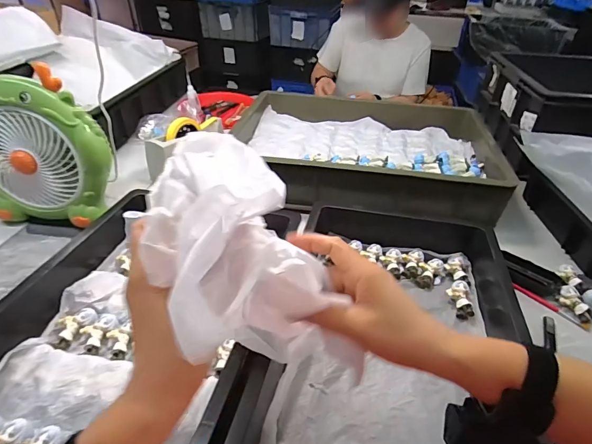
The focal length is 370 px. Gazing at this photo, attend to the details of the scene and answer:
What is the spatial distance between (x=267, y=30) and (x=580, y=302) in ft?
6.55

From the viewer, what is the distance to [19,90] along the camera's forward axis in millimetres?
580

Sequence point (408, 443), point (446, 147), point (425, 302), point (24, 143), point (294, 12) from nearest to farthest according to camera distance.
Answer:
point (408, 443) → point (425, 302) → point (24, 143) → point (446, 147) → point (294, 12)

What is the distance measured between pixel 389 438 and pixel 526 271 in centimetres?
37.6

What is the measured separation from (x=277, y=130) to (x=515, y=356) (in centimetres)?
75.2

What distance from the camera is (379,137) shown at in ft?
2.93

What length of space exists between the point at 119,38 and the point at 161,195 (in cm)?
109.9

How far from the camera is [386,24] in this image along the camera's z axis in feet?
3.62

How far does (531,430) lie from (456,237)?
0.40 meters

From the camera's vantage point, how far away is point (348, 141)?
0.90 meters

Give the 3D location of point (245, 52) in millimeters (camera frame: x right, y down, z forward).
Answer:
(-281, -977, 2136)

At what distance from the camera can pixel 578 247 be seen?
58.4cm

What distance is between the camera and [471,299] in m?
0.55

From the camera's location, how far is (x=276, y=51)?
6.702 feet

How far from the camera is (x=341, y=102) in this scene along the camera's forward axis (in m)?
1.03

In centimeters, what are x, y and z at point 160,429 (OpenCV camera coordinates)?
(-7.2, 11.2, 20.5)

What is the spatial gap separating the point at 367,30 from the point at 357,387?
43.01 inches

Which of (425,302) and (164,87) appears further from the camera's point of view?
(164,87)

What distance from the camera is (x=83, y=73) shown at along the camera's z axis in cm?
119.4

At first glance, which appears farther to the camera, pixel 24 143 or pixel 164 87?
pixel 164 87

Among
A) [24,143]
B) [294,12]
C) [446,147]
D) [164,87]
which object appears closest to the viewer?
[24,143]

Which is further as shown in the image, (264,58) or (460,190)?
(264,58)

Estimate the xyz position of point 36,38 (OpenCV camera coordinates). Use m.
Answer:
(-0.694, -0.496, 1.051)
